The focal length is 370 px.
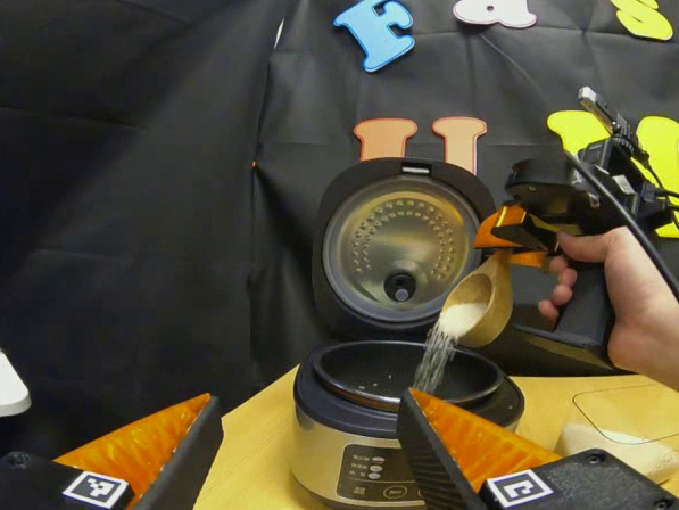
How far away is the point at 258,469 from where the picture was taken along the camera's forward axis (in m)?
0.336

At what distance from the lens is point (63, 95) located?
1.699 ft

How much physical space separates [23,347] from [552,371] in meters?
1.134

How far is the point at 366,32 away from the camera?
85.4 cm

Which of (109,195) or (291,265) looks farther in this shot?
(291,265)

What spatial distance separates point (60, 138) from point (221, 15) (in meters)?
0.610

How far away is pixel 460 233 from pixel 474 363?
0.561ft

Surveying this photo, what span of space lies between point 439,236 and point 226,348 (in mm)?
690

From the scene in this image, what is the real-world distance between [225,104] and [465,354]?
87.0 centimetres

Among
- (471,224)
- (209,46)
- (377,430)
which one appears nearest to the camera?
(377,430)

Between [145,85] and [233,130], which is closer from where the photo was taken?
[145,85]

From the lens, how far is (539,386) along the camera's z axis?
23.82 inches

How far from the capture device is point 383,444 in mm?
222

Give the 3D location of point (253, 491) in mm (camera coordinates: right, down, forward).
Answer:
(-86, 282, 294)

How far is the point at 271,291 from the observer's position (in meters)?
0.912

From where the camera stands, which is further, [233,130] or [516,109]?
[233,130]

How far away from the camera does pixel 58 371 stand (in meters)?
0.569

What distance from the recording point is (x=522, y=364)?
26.61 inches

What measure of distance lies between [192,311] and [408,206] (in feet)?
2.082

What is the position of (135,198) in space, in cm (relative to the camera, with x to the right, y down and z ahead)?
(-45.1, -14.1, 70.0)

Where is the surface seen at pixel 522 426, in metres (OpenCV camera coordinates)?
(0.290, 0.304, 0.453)

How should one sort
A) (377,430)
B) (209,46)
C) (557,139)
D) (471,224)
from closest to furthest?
1. (377,430)
2. (471,224)
3. (557,139)
4. (209,46)

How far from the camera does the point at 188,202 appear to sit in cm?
79.5
